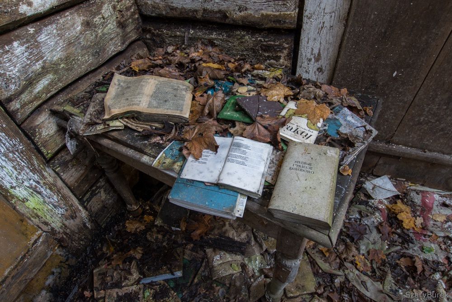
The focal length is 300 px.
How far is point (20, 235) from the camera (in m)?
1.06
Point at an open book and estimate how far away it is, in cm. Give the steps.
Pixel: (233, 165)
Opposite edges: (183, 169), (268, 163)
Apparent size = √((268 - 183)² + (169 - 163)²) = 85 px
Real size ≈ 23.6 cm
Depth = focal length × real size / apparent size = 300 × 23.6 / 85 = 83.3 cm
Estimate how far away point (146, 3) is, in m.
1.30
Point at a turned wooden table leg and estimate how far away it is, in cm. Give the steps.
Pixel: (119, 182)
Opposite edges: (102, 154), (138, 214)
Apparent size = √((138 - 102)² + (214 - 154)²) = 70 px
Real size ≈ 30.7 cm
Depth = focal length × real size / apparent size = 300 × 30.7 / 70 = 131.6 cm
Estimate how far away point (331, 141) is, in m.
0.91
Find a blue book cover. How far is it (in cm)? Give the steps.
Pixel: (207, 198)
Opposite edges: (171, 189), (244, 207)
Apparent size = √((244 - 171)² + (207 - 189)²) = 75 px
Real size ≈ 19.8 cm
Depth = focal length × real size / apparent size = 300 × 19.8 / 75 = 79.2 cm
